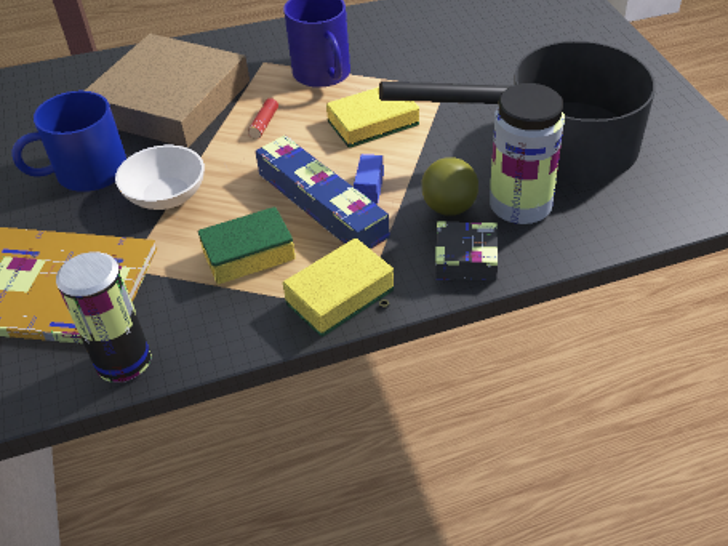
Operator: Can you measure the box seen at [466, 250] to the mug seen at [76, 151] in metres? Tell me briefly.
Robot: Somewhere around 0.465 meters.
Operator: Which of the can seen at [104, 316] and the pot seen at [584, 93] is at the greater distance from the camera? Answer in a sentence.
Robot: The pot is the farther one.
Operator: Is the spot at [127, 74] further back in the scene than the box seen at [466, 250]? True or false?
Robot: true
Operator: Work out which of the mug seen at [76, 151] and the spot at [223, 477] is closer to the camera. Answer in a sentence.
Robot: The mug seen at [76, 151] is closer to the camera.
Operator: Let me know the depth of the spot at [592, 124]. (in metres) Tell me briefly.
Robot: Looks like 0.974 meters.
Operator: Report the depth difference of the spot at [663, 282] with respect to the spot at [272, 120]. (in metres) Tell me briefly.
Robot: Around 0.922 meters, I think.
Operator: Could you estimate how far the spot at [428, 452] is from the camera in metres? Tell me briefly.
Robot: 1.795 meters from the camera.
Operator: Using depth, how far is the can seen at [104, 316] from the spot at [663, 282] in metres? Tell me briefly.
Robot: roughly 1.599 meters
